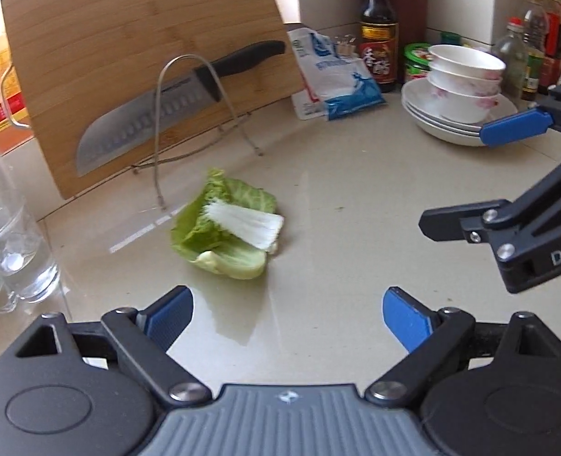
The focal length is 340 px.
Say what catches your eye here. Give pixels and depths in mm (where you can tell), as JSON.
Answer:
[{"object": "cabbage scrap", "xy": [226, 230], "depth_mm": 312}, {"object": "wire rack", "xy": [189, 122]}, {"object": "counter", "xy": [338, 232], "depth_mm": 328}, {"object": "leaning cutting board", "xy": [145, 39], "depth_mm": 328}]

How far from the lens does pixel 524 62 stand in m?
0.427

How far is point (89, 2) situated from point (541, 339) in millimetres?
453

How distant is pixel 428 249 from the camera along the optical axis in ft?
0.984

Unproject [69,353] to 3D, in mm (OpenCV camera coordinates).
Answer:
(-53, 32, 71)

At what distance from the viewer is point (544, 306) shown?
23.3 cm

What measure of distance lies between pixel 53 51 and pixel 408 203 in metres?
0.421

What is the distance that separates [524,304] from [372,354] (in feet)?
0.483

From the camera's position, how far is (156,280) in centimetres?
30.4

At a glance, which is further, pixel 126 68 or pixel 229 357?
pixel 126 68

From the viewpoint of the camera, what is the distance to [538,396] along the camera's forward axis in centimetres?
4.8

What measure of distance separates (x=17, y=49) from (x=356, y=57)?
1.632ft

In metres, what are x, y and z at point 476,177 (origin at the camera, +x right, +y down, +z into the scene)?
(0.242, -0.060, 0.370)

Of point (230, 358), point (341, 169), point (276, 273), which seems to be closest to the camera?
point (230, 358)

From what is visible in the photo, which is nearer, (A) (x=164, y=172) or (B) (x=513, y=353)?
(B) (x=513, y=353)

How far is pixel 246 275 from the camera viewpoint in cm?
27.5

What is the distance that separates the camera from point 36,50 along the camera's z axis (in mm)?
260

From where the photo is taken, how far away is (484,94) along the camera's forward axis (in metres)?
0.367
